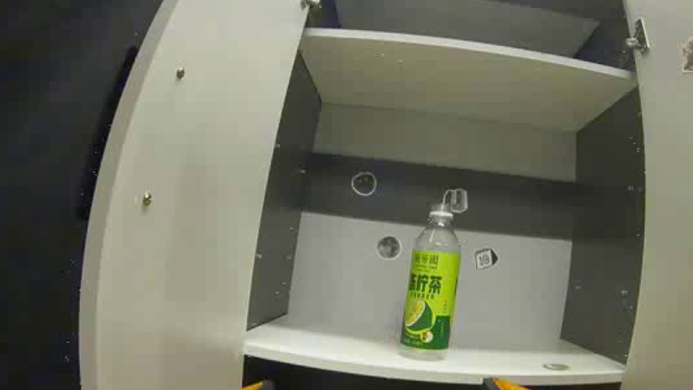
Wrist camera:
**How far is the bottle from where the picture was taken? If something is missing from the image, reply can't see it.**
About 461 mm.

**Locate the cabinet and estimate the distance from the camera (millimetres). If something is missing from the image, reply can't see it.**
(463, 72), 560 mm

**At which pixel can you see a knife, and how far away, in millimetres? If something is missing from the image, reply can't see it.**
can't see it

